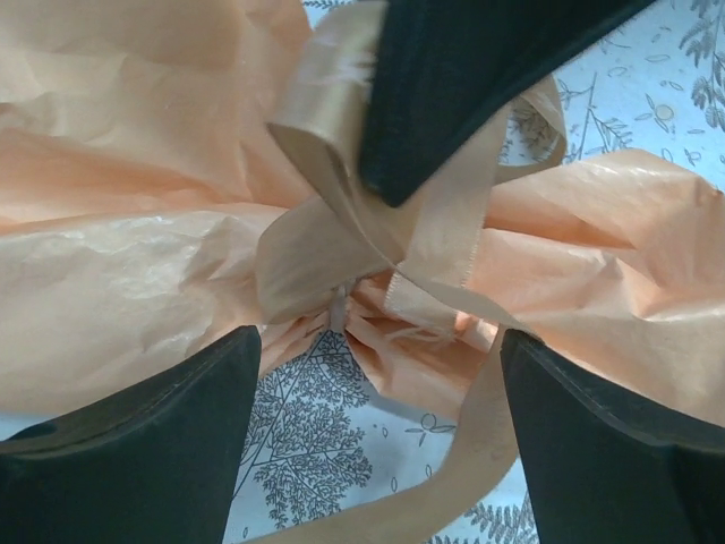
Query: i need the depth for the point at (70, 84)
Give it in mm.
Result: Approx. 157 millimetres.
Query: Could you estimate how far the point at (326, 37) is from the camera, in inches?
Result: Approx. 3.0 inches.
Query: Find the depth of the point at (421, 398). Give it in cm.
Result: Approx. 17.3 centimetres.
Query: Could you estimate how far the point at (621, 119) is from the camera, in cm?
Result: Approx. 24.6 centimetres.
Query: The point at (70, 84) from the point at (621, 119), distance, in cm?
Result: Approx. 24.4 centimetres.
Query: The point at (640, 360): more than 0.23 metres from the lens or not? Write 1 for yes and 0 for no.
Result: 0
